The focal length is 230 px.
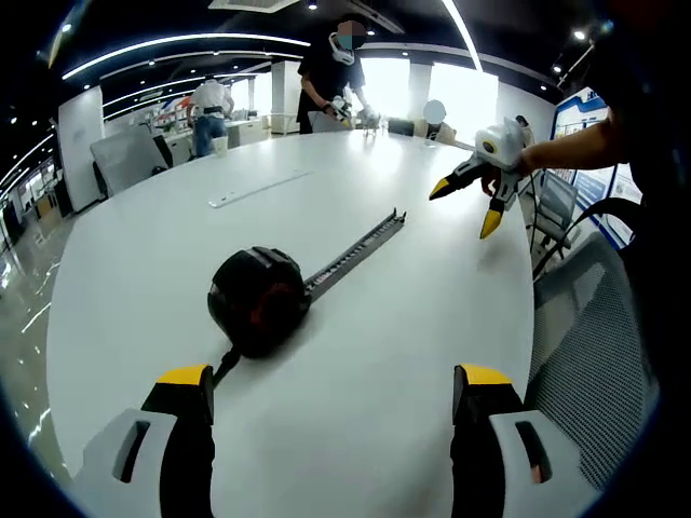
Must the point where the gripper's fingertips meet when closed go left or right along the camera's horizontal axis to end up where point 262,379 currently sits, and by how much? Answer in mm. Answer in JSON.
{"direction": "left", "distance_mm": 72}

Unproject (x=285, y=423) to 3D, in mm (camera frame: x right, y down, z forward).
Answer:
(-44, 127, 144)

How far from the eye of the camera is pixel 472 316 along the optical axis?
0.239m

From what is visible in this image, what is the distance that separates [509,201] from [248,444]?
45.4 centimetres

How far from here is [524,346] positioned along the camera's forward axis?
19.9 centimetres

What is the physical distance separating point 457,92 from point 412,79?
106.5 centimetres

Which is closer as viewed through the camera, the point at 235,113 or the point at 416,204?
the point at 416,204

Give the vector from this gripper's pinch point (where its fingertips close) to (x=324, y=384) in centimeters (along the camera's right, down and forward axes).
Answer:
(-1.8, 4.6, 5.9)

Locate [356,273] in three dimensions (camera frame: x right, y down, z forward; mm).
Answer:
(20, 14, 288)

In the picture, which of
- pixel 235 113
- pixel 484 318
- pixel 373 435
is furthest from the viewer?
pixel 235 113

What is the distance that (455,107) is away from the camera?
371.4cm

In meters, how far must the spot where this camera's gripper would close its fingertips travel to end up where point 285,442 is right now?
0.094

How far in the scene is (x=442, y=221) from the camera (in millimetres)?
423

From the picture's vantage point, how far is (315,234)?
0.352 metres

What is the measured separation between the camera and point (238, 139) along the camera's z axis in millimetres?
2523

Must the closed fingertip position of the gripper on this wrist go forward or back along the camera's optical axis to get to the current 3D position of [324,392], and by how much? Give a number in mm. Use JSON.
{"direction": "forward", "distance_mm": 54}

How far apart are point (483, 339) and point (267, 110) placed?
6516 millimetres

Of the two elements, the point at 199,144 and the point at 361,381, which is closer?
the point at 361,381

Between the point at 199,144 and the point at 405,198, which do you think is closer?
the point at 405,198

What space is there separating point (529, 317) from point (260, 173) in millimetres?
699

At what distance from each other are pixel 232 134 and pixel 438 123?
2551mm

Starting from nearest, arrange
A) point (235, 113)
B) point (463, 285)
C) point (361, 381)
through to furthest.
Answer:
point (361, 381), point (463, 285), point (235, 113)

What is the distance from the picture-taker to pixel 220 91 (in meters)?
1.658

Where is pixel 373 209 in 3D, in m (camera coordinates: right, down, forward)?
(0.062, -0.103, 0.434)

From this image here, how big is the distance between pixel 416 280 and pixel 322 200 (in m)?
0.266

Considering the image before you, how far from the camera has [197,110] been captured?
1653 millimetres

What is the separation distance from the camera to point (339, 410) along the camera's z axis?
157 millimetres
